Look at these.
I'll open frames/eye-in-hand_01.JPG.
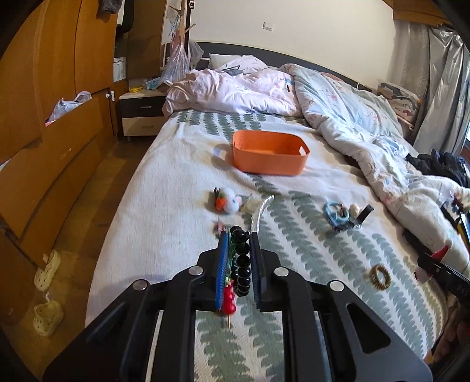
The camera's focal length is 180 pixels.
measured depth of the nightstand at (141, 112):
118.9 centimetres
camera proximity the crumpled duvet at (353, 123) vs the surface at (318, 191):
the surface at (318, 191)
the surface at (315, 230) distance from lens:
32.6 centimetres
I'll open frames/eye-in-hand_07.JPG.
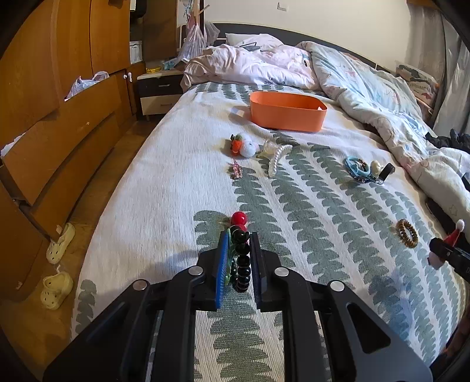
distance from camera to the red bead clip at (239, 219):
21.2 centimetres
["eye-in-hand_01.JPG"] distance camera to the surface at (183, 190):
36.2 centimetres
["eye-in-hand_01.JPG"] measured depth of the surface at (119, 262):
22.8 centimetres
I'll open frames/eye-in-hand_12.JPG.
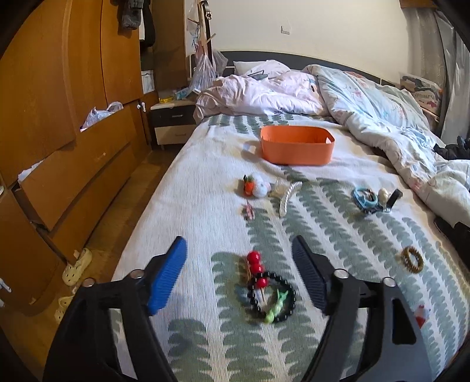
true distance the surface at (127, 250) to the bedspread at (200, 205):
15.8 centimetres
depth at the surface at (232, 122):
75.2 centimetres
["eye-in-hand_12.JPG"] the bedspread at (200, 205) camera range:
32.6 centimetres
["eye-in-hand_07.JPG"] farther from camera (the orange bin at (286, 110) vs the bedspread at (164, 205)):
the orange bin
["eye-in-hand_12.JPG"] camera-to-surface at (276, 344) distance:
14.3 centimetres
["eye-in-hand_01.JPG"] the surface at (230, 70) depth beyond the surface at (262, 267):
85.7 centimetres
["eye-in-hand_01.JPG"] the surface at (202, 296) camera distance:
6.3 centimetres
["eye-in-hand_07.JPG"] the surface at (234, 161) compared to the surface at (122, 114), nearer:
the surface at (234, 161)
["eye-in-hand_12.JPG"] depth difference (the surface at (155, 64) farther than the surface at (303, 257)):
121.0 centimetres
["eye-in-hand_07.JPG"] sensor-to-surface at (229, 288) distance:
16.2 centimetres
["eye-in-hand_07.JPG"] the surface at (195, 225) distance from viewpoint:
21.0 centimetres
